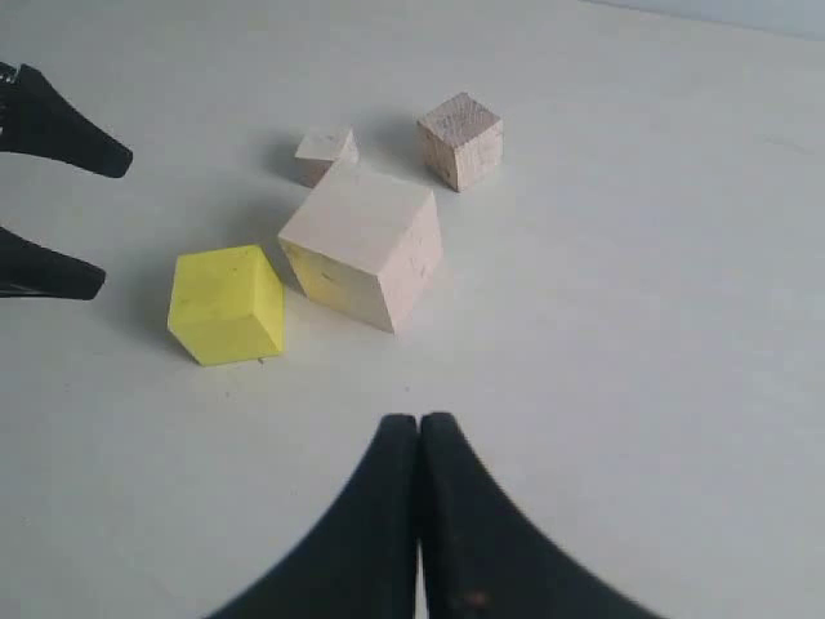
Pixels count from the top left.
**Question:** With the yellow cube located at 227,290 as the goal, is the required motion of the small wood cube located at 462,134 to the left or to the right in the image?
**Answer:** left

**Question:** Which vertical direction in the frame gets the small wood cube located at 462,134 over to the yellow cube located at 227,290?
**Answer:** down

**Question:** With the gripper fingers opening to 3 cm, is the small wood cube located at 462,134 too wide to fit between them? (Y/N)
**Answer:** Y

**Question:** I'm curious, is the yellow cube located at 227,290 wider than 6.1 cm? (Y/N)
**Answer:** Y

